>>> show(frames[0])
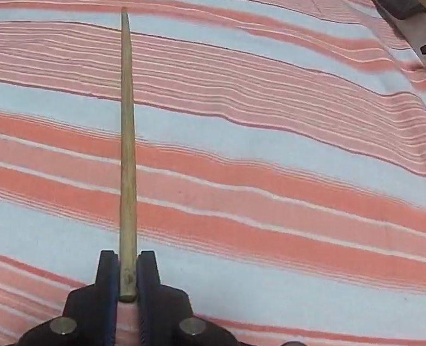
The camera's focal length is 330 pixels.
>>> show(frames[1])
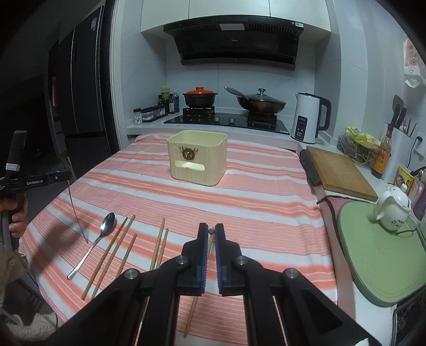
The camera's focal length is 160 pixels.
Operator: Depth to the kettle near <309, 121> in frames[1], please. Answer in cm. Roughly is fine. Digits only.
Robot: 63
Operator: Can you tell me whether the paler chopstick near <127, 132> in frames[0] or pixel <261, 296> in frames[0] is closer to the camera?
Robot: pixel <261, 296> in frames[0]
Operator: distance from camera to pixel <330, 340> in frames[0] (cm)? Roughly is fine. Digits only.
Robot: 12
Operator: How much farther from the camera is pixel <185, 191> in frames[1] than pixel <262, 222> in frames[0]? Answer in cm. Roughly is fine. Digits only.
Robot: 31
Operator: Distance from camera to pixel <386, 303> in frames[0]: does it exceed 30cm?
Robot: no
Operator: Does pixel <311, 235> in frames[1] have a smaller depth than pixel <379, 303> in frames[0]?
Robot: no
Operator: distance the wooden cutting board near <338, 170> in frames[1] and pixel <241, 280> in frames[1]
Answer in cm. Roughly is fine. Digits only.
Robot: 54
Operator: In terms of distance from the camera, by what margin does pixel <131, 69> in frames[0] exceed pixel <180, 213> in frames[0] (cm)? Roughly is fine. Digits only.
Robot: 6
